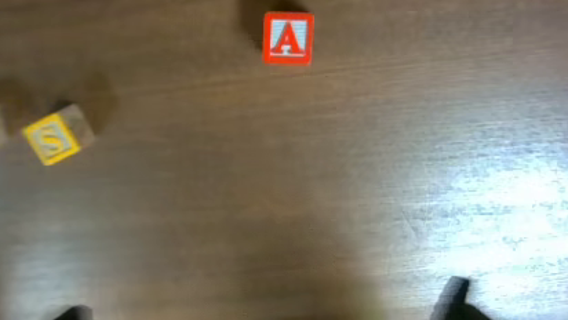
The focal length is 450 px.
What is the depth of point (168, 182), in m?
0.357
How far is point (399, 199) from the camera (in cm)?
34.6
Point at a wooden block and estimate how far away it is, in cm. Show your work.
Position in the image: (59, 135)
Edges: (33, 149), (85, 121)
Apparent span = sqrt((85 - 33)**2 + (149 - 121)**2) = 59 px
Actual span ~ 4.2 cm
Distance from the camera = focal length * actual span / apparent span = 450 * 4.2 / 59 = 32.0 cm
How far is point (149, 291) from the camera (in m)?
0.395
